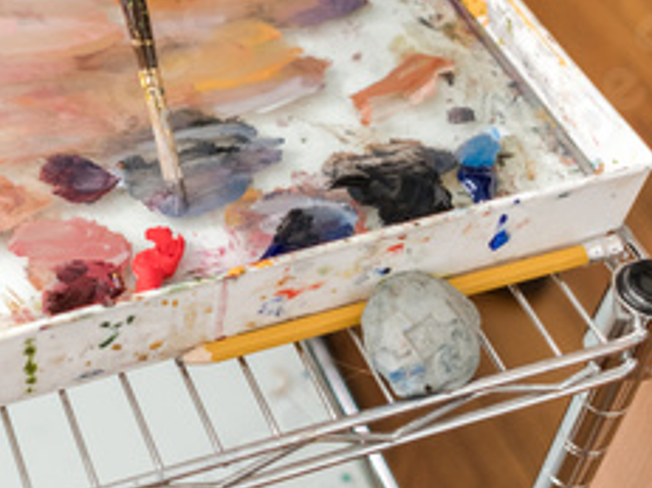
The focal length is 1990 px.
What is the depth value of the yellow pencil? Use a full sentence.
The range from the camera to the yellow pencil is 0.726 metres.
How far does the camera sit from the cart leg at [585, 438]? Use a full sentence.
From where the picture was taken, the cart leg at [585, 438] is about 0.763 metres away.
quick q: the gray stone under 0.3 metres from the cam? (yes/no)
no
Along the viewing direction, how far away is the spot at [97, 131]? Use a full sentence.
Seen from the camera, the spot at [97, 131] lies at a depth of 0.778 metres.
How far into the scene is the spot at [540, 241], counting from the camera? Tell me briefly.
The spot at [540, 241] is at a depth of 0.731 metres.
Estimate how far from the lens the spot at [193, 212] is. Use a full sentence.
Along the camera's viewing axis, the spot at [193, 212] is 0.739 metres out.
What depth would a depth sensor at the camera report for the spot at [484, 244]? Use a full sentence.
Judging by eye, the spot at [484, 244] is 0.722 metres from the camera.
